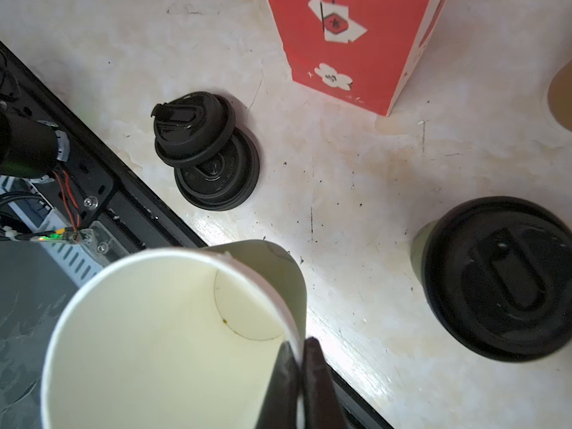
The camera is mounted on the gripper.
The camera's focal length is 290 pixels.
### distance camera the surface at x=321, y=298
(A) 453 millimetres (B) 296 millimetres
(B)

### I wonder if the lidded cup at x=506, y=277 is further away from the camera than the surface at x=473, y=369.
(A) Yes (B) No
(B)

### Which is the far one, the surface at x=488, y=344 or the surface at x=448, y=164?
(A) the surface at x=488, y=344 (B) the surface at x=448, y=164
(B)

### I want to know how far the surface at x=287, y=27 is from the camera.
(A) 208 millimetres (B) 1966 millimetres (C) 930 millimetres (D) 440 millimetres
(A)

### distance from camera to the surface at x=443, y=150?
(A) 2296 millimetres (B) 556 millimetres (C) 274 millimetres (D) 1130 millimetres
(C)

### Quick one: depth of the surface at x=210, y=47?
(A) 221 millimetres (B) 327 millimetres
(B)

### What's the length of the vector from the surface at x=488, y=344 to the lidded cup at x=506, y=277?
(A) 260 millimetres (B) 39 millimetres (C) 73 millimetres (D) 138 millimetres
(B)

